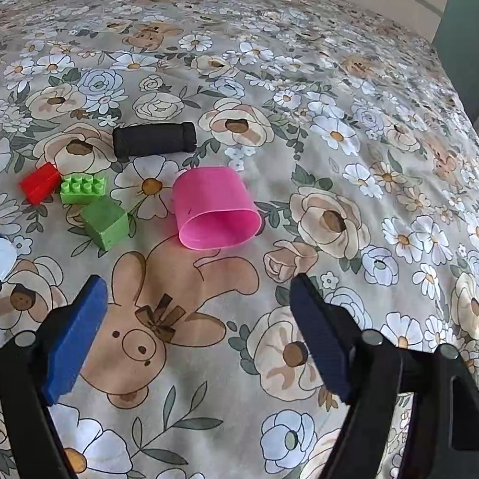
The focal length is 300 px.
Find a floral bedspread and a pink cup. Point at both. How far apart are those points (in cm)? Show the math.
Floral bedspread: at (204, 407), depth ≈ 16.9 cm
Pink cup: at (215, 210), depth ≈ 21.9 cm
Gap in the image plane ≈ 13.6 cm
Depth gap = 21.9 - 16.9 = 5.0 cm
Straight-line distance = √(gap in the image plane² + depth gap²) = √(13.6² + 5.0²) = 14.5 cm
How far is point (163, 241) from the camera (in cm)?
25.0
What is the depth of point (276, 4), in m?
0.867
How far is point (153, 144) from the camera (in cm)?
29.5
